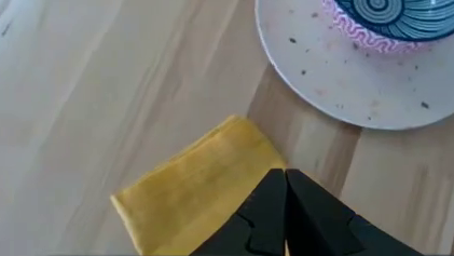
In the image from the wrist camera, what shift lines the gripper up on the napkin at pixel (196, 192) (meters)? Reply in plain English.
Shift it 0.053 m to the left and 0.070 m down.
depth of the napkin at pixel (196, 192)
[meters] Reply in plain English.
About 0.243 m from the camera.
